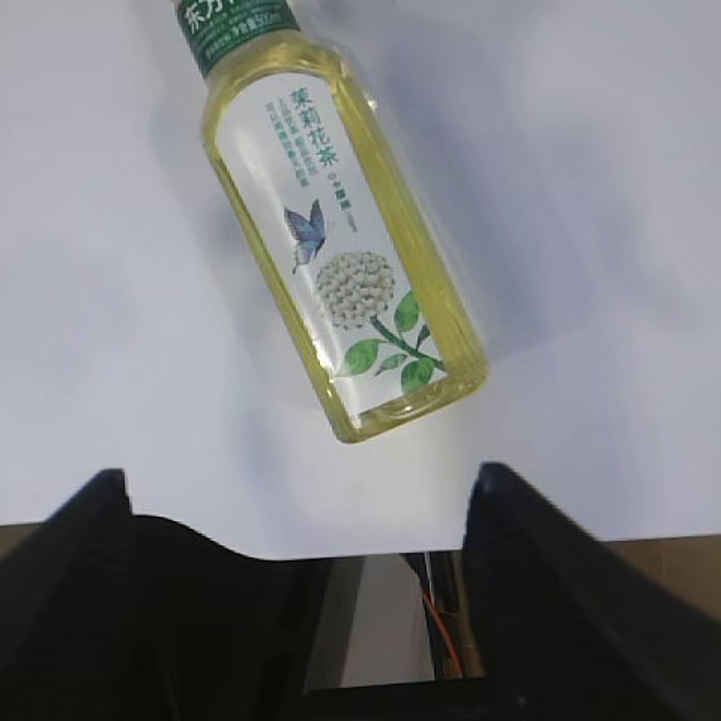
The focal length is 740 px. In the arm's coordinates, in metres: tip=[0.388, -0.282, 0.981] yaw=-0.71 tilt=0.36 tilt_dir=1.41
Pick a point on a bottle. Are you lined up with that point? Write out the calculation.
Bottle: pixel (298, 150)
Going straight down, the gripper lands at: (362, 364)
Offset right in the picture ≈ -0.022 m
Offset up in the picture ≈ 0.070 m
Picture right, in the arm's axes = (cos(yaw), sin(yaw)) = (cos(-0.71), sin(-0.71)) = (0.758, -0.652)
Picture up, in the arm's axes = (-sin(yaw), cos(yaw)) = (0.652, 0.758)
Move = offset right * picture right + offset up * picture up = -0.022 * (0.758, -0.652) + 0.070 * (0.652, 0.758) = (0.029, 0.067) m
Goal = tip + move = (0.388, -0.282) + (0.029, 0.067) = (0.417, -0.215) m
Length of the move = sqrt(0.029^2 + 0.067^2) = 0.073 m
Lined up (within 0.02 m)? 0.073 >= 0.02, so no
